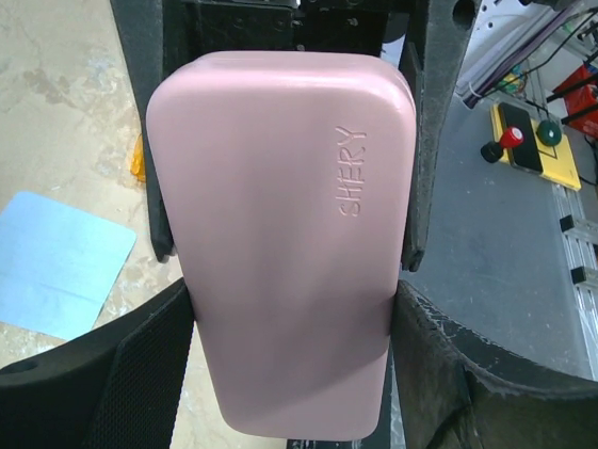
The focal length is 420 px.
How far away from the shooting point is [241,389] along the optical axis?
0.153 metres

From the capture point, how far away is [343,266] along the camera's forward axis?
118 millimetres

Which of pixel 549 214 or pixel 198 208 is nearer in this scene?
pixel 198 208

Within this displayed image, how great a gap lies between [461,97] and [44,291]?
0.825m

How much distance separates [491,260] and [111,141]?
0.620 m

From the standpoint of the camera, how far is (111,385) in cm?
8.0

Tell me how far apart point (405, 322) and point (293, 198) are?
0.047m

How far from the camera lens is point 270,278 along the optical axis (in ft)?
0.403

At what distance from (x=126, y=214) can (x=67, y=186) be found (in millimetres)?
74

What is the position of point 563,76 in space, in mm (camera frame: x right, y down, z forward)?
(1604, -899, 2408)

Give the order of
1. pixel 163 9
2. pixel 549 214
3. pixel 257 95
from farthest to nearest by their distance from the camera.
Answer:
pixel 549 214
pixel 163 9
pixel 257 95

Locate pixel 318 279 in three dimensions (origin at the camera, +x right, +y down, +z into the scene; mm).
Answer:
(6, 16, 122)

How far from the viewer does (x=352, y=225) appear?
0.361 feet

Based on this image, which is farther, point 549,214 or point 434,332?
point 549,214

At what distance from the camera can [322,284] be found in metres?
0.122

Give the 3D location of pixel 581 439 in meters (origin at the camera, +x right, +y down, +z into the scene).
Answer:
(0.032, 0.024, 0.045)

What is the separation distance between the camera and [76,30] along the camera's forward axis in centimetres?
59.4

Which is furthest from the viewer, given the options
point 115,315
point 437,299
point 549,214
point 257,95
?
point 549,214

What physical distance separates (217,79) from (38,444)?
0.075 m

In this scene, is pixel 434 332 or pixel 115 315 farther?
pixel 115 315

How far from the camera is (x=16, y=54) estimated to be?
54.6cm

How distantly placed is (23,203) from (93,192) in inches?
2.78

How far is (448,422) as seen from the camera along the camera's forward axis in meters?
0.080
